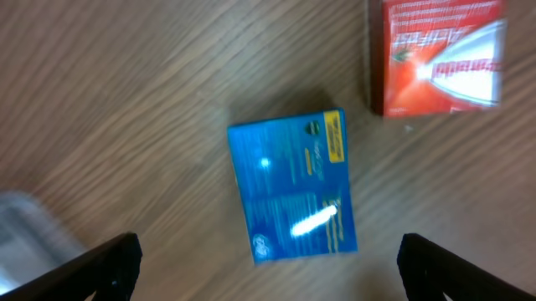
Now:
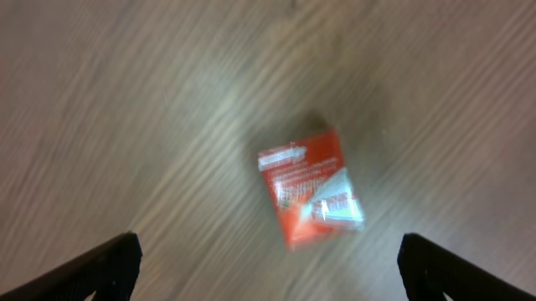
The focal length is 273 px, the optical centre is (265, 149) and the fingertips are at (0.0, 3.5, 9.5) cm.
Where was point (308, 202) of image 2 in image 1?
[430, 62]
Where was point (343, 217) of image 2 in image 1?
[468, 97]
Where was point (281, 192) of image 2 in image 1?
[399, 37]
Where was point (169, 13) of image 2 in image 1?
out of view
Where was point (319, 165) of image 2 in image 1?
[467, 8]
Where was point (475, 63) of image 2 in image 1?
out of view
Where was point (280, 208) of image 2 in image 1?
[390, 61]
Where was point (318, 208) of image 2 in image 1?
[440, 75]
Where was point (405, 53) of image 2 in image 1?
out of view
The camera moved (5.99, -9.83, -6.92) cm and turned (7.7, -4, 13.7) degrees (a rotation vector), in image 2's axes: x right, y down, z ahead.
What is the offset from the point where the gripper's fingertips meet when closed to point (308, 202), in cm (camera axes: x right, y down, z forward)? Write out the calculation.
Same point in image 1: (430, 62)
Lens distortion: small
Without the rotation = (430, 62) rotated by (-7.7, 4, -13.7) degrees = (428, 60)
Disparity in y = 60 - 202 = -142 px
Pixels from centre = 60 - 149 = -89 px
Depth = (focal length * move down - pixels from centre * move ahead) / disparity = (273 * (-9.83) - (-89) * (-6.92)) / (-142) = (-2683.59 - 615.88) / (-142) = -3299.47 / (-142) = 23.2 cm
Right of the camera = (x - centre x) * depth / focal length = (308 - 265) * 23.2 / 273 = 3.7 cm
Down from the camera = (y - centre y) * depth / focal length = (202 - 149) * 23.2 / 273 = 4.5 cm
From the fingertips = (right, down, depth) - fingertips = (3.7, 4.5, 23.2) - (0.0, 3.5, 9.5) = (3.7, 1.0, 13.7) cm
Is that point where the fingertips would close? no
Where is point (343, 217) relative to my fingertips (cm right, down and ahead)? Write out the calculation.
Same point in image 1: (468, 97)
Lens distortion: small
Without the rotation = (468, 97) rotated by (-7.7, 4, -13.7) degrees = (478, 82)
Disparity in x = 478 - 343 = 135 px
Pixels from centre = 478 - 265 = 213 px
Depth = (focal length * move right - pixels from centre * move ahead) / disparity = (273 * 5.99 - 213 * (-6.92)) / 135 = (1635.27 - (-1473.96)) / 135 = 3109.23 / 135 = 23.0 cm
Right of the camera = (x - centre x) * depth / focal length = (343 - 265) * 23.0 / 273 = 6.6 cm
Down from the camera = (y - centre y) * depth / focal length = (217 - 149) * 23.0 / 273 = 5.7 cm
From the fingertips = (right, down, depth) - fingertips = (6.6, 5.7, 23.0) - (0.0, 3.5, 9.5) = (6.6, 2.2, 13.5) cm
Is that point where the fingertips would close? no
